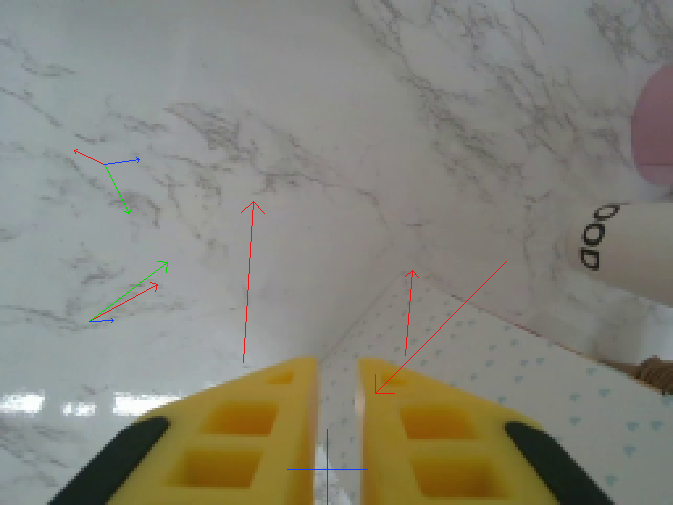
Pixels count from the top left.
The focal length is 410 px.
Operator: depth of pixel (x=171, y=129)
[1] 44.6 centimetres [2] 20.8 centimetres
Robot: 2
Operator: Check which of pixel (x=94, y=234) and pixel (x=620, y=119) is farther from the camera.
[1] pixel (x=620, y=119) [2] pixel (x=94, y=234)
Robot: 1
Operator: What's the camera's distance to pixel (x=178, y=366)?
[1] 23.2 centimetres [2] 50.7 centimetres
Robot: 1
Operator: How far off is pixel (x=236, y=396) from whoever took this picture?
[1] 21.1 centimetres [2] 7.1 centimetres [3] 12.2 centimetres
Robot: 2
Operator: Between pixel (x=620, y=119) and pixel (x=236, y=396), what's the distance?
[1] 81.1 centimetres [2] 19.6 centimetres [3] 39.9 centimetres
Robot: 3
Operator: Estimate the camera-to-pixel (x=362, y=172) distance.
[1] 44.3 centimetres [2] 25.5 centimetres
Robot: 2
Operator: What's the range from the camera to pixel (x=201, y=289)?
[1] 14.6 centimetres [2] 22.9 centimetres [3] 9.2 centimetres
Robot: 2
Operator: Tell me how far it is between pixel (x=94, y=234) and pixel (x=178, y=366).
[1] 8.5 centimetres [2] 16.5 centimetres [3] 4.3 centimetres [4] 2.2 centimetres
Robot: 1
